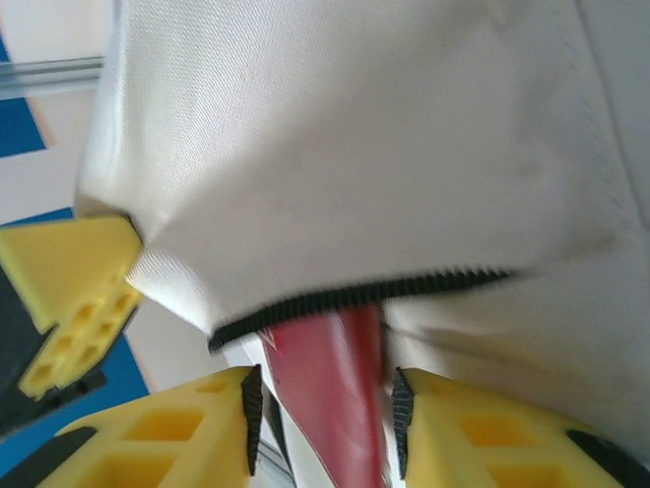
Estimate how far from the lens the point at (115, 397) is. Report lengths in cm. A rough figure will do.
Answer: 66 centimetres.
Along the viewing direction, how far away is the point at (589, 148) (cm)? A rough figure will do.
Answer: 7 centimetres.
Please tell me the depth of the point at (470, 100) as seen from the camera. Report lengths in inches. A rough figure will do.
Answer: 3 inches.
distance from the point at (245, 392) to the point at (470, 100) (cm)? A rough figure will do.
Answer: 7 centimetres.
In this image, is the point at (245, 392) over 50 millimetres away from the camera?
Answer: Yep.
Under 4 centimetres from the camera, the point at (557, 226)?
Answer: Nope.
